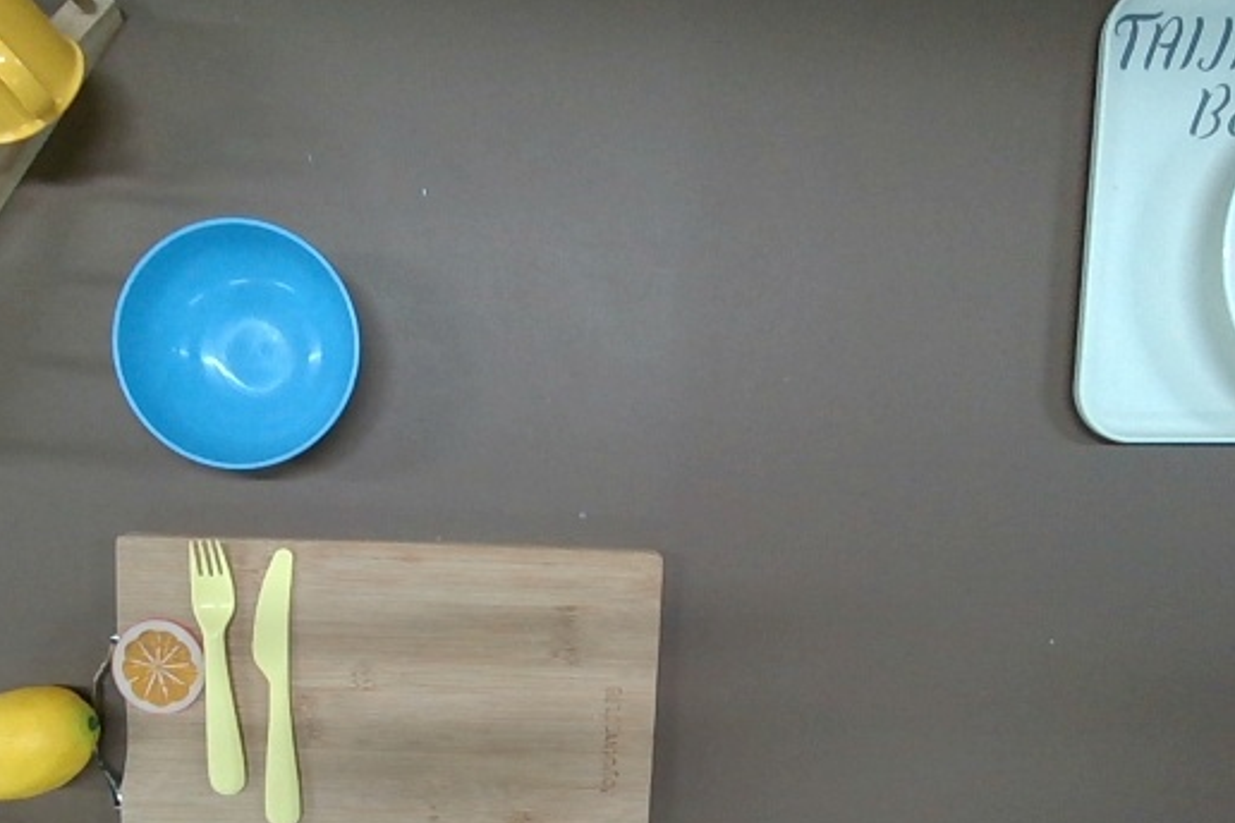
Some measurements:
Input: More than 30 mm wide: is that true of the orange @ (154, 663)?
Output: Yes.
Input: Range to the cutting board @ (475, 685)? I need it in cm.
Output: Approx. 56.8 cm.
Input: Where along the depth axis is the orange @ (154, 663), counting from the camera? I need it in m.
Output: Approx. 0.563 m.
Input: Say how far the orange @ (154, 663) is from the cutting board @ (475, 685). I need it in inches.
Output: Approx. 7.7 in.
